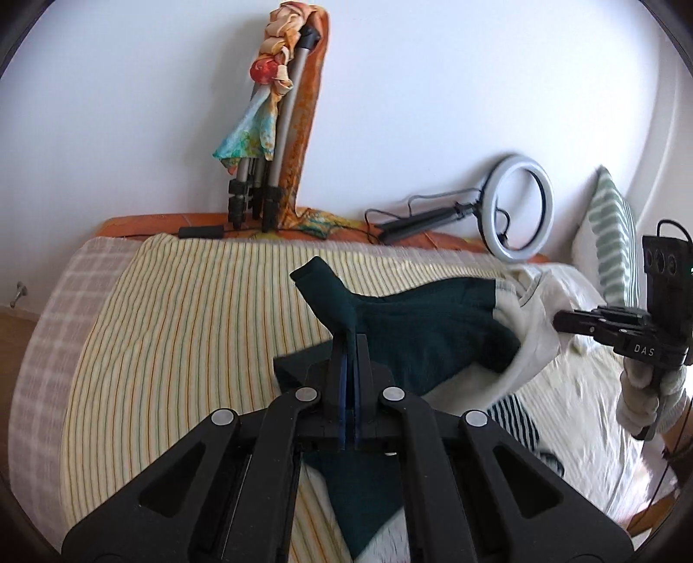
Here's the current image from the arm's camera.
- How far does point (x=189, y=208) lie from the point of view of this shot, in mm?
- 374 mm
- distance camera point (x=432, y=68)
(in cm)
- 31.7 cm
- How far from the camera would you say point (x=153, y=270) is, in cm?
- 25.2 cm
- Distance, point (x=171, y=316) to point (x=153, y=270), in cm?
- 7.9 cm
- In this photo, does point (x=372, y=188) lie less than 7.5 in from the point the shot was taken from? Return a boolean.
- False
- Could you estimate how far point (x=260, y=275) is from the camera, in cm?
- 29.8 cm
